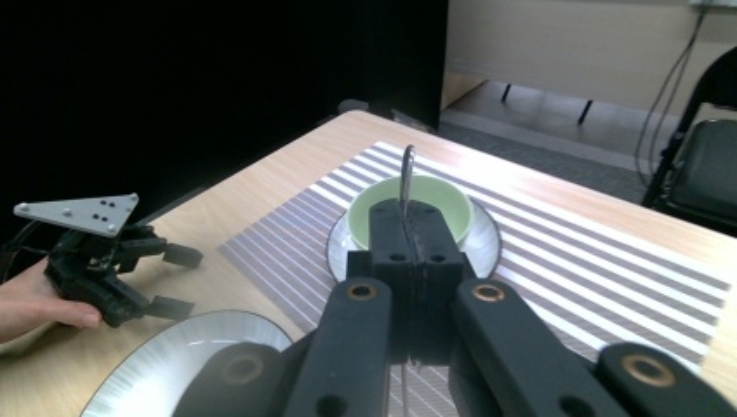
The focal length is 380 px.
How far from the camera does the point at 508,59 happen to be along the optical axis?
5.265 ft

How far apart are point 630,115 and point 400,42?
115.0 centimetres

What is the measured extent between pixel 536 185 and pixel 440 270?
45.0 centimetres

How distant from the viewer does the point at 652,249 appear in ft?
1.247

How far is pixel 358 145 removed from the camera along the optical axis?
614 millimetres

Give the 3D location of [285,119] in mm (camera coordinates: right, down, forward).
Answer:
(-334, -360, 1543)

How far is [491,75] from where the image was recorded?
170.3 centimetres

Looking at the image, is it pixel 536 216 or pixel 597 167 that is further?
pixel 597 167

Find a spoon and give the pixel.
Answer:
(405,178)

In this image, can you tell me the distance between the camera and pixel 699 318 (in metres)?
0.320

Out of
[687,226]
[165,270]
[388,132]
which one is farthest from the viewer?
[388,132]

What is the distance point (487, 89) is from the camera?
215.9 centimetres

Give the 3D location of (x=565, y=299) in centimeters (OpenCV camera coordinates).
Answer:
(18.5, 8.7, 35.1)

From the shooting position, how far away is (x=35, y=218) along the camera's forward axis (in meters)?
0.306

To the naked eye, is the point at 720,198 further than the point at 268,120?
No

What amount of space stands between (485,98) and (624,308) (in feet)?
6.306

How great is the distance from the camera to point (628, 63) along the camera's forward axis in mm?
1305

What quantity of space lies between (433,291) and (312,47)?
1.558 m
